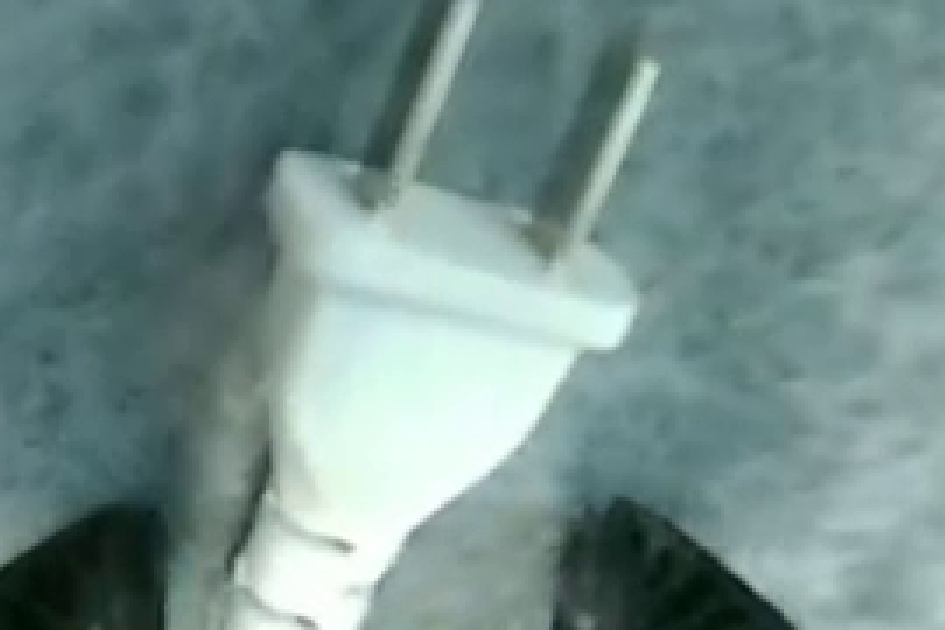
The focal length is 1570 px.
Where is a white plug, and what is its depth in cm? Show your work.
Pixel: (432, 316)
Opposite edges: (269, 323), (575, 358)
Span in pixels = √((575 − 269)² + (358 − 323)²) = 308 px
Actual span ≈ 2.0 cm
Depth = focal length × actual span / span in pixels = 1570 × 2.0 / 308 = 10.2 cm
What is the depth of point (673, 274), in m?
0.109
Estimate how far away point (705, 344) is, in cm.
11.1
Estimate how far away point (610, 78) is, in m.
0.103
